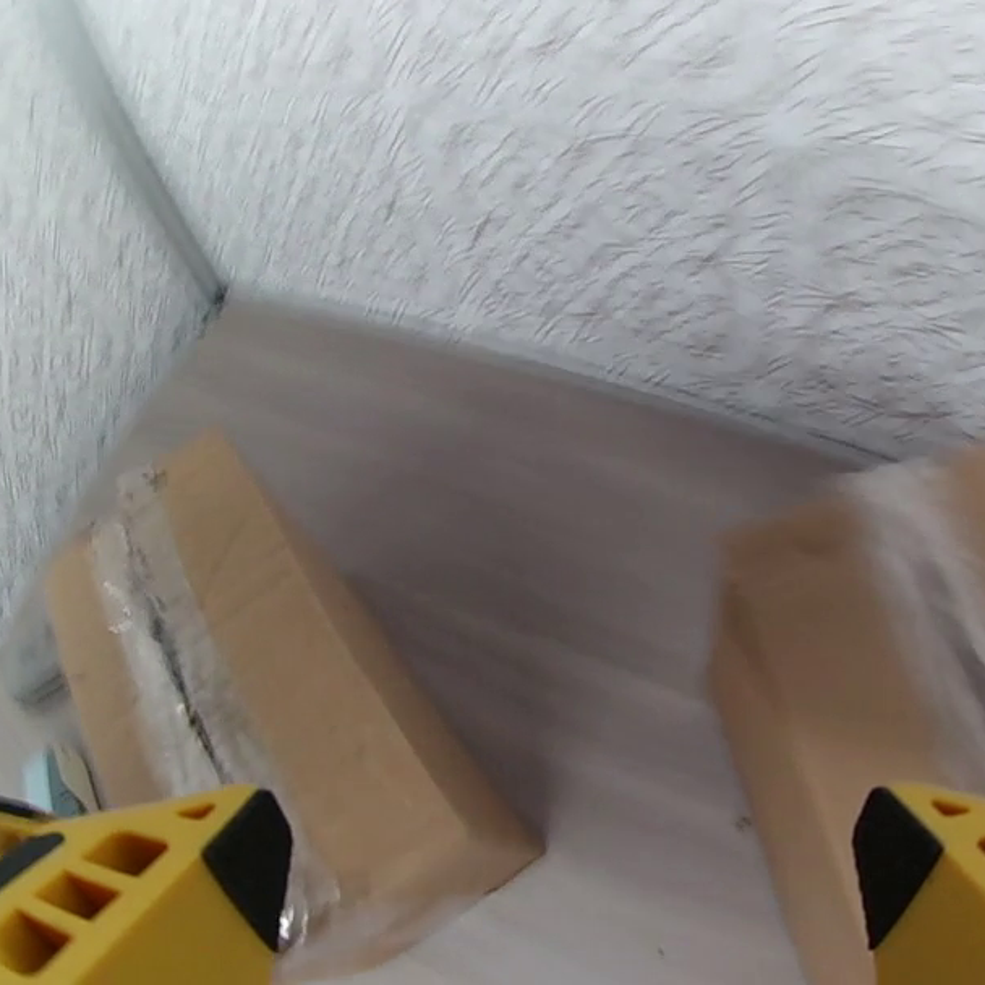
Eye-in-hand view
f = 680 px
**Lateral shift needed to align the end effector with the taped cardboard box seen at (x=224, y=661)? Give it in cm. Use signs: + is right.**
-13.9

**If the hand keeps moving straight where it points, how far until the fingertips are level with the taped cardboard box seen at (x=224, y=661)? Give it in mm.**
117

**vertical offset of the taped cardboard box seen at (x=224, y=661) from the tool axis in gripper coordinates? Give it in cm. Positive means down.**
7.8

